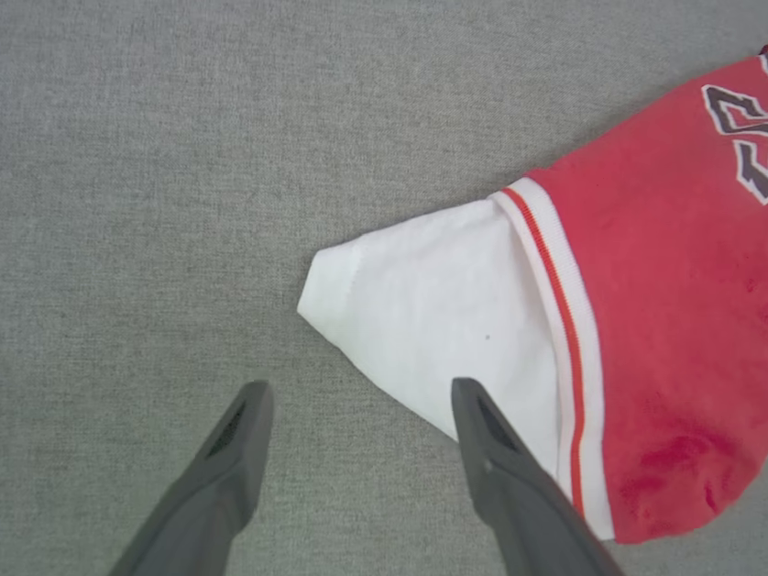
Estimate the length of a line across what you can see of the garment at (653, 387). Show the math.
Actual size ≈ 15.6 cm
Edge pixels: (620, 124), (672, 533)
Apparent size = √((672 − 620)² + (533 − 124)²) = 412 px
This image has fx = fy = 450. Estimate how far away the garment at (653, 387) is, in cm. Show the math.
Depth = focal length × actual size ÷ apparent size = 450 × 15.6 ÷ 412 = 17.0 cm
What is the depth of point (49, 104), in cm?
17.3
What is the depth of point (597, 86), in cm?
21.1
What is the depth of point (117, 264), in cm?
16.4
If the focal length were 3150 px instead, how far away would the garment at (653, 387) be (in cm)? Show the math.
Depth = focal length × actual size ÷ apparent size = 3150 × 15.6 ÷ 412 = 119.3 cm
